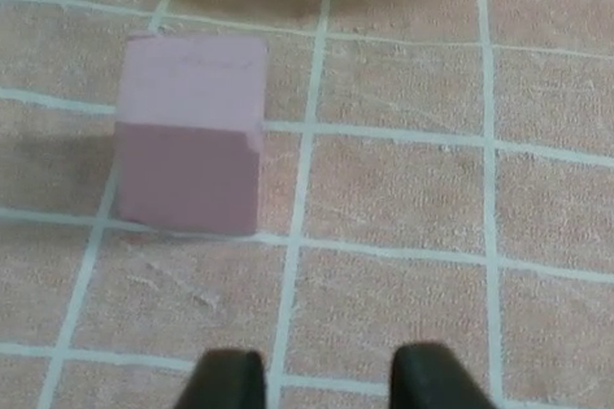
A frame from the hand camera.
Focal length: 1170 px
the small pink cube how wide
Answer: That'd be about 3.4 cm.
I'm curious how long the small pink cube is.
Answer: I'd say 4.8 cm.
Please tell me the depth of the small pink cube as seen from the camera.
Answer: Approximately 27.6 cm.
